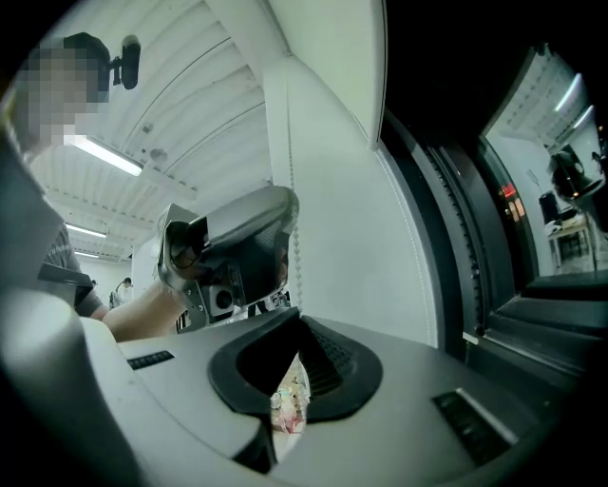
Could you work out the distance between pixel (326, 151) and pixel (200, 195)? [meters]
2.41 metres
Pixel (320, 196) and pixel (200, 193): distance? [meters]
2.45 metres
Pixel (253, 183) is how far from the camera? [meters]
1.80 metres
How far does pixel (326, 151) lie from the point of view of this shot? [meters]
0.27 metres
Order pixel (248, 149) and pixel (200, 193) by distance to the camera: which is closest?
pixel (248, 149)
